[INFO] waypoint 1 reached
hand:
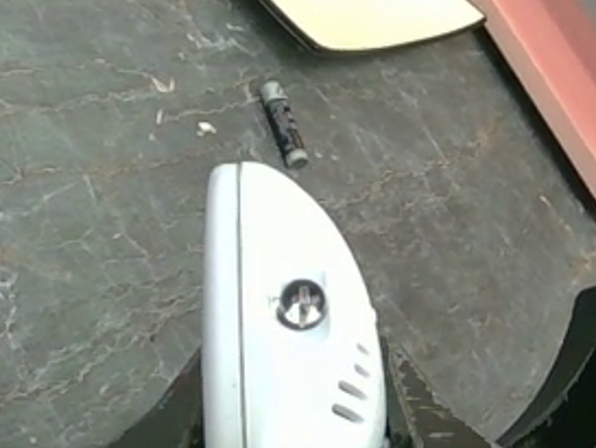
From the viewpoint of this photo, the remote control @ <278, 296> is 8.9 centimetres away.
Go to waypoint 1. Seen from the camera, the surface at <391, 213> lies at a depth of 41.6 centimetres.
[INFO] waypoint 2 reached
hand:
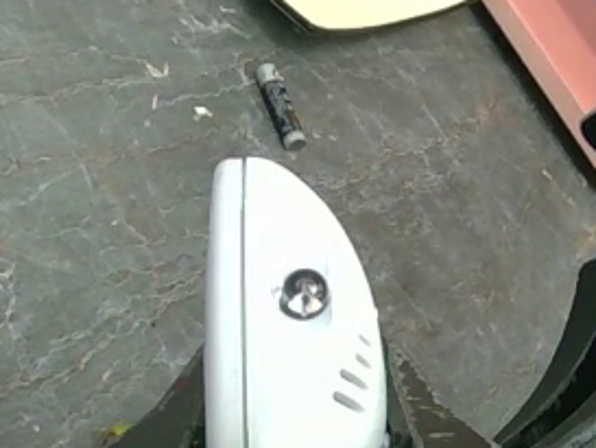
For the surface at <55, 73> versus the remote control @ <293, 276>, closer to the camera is the remote control @ <293, 276>.
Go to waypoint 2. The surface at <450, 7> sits 53.0 centimetres from the camera.
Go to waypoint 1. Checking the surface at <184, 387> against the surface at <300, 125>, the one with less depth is the surface at <184, 387>.
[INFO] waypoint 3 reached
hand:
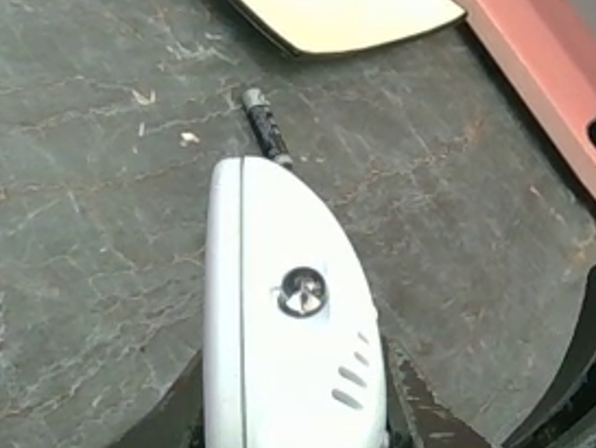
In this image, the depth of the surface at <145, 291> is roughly 29.9 centimetres.
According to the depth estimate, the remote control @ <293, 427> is 8.2 centimetres from the camera.
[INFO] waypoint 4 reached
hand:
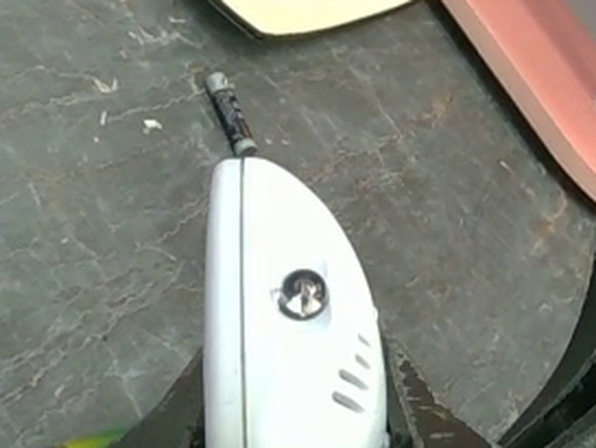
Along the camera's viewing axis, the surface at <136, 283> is 31.2 centimetres out.
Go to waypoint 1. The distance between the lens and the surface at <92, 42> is 34.1 centimetres.
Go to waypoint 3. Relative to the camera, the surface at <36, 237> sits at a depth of 28.3 centimetres.
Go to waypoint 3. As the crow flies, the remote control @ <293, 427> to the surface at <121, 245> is 23.0 centimetres.
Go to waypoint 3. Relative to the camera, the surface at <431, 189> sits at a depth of 46.1 centimetres.
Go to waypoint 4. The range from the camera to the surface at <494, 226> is 49.7 centimetres.
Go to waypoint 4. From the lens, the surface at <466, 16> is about 59.1 centimetres away.
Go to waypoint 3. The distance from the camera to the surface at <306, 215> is 9.6 centimetres.
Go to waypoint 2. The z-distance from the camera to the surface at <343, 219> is 37.8 centimetres.
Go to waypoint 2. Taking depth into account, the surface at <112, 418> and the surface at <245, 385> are 18.2 centimetres apart.
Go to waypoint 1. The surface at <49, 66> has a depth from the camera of 31.8 centimetres.
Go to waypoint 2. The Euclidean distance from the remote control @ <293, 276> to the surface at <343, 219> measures 29.0 centimetres.
